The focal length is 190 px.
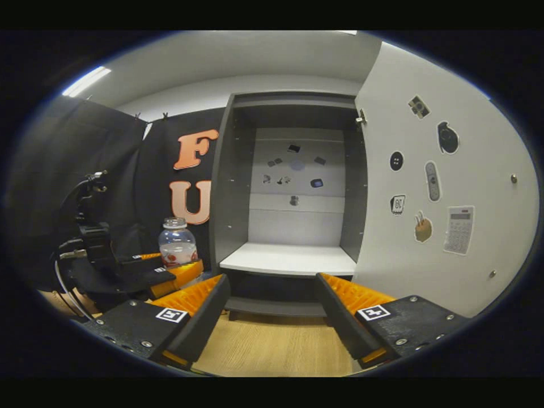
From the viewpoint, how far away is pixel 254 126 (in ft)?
2.421

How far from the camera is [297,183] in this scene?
77.7cm

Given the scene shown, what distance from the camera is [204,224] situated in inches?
40.53

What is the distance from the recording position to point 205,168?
103.5 cm

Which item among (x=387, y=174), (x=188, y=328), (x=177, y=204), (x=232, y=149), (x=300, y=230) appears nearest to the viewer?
(x=188, y=328)

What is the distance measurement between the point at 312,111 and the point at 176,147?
37.36 inches

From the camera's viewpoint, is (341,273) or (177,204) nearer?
(341,273)

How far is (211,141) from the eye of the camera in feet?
3.410

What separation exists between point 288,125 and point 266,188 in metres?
0.341

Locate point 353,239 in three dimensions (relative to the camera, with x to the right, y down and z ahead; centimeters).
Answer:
(27.4, 13.4, 55.4)

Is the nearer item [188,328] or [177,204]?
[188,328]

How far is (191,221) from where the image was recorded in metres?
1.045

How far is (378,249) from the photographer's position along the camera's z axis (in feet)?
1.058

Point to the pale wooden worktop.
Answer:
(274,345)

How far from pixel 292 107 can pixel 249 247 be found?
616 millimetres

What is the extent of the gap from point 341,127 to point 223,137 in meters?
0.525

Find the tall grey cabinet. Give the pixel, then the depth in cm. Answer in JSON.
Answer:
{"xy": [290, 192], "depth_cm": 77.8}

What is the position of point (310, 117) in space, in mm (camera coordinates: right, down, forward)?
(150, -385, 620)

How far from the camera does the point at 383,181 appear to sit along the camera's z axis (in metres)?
0.334
